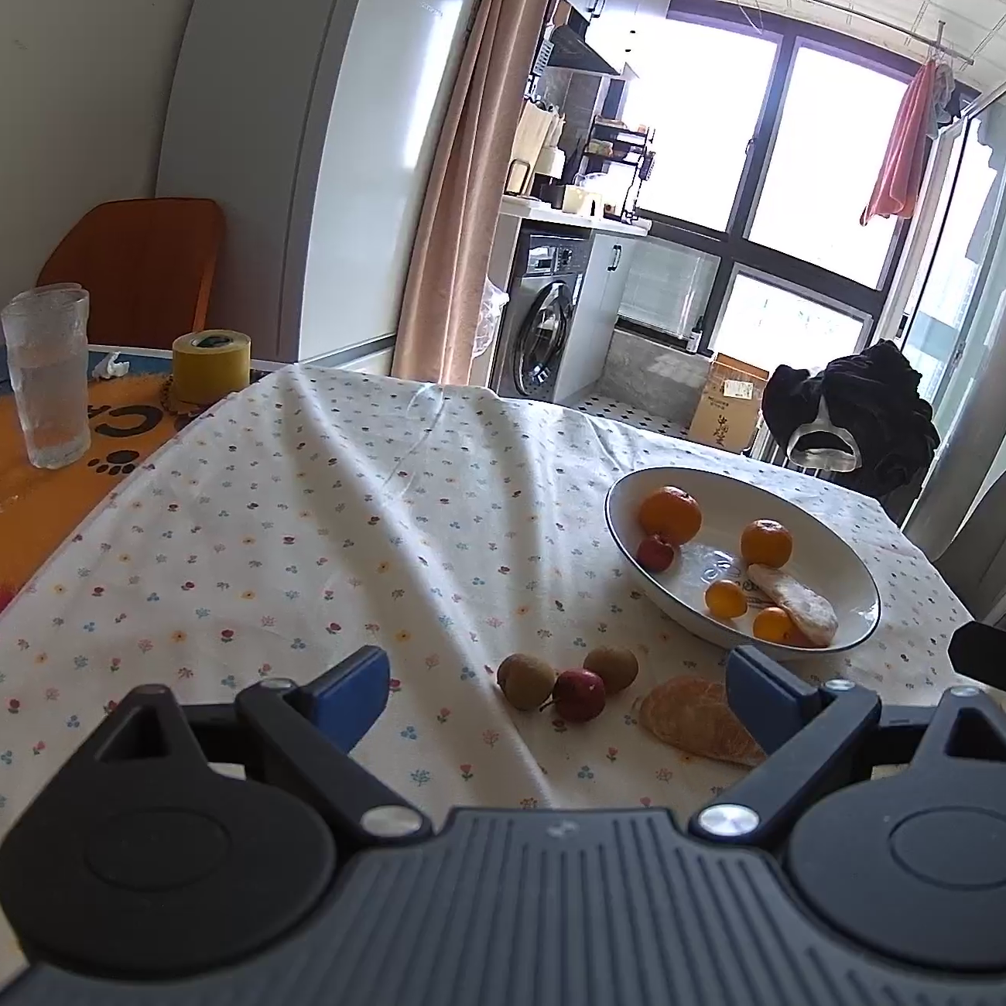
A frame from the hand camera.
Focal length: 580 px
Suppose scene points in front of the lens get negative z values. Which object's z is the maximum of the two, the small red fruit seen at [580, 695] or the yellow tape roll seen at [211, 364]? The small red fruit.
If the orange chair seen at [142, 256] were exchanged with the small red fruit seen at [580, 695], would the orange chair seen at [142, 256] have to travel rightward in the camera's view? Yes.
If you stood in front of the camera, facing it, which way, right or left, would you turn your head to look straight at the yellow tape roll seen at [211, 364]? Right.
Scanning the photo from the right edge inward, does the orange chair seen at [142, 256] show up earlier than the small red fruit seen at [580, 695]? No.
